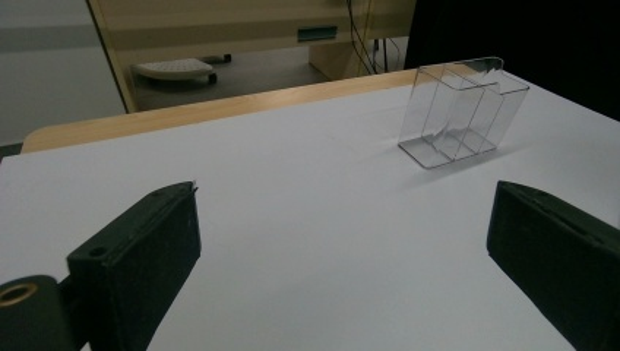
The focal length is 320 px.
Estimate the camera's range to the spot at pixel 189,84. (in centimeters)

about 181.5 centimeters

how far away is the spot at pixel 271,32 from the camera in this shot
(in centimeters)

about 142.2 centimeters

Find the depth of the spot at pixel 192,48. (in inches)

about 52.1 inches

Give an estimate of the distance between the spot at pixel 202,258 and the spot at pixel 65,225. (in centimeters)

about 13.1 centimeters

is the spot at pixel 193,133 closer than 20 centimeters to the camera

no

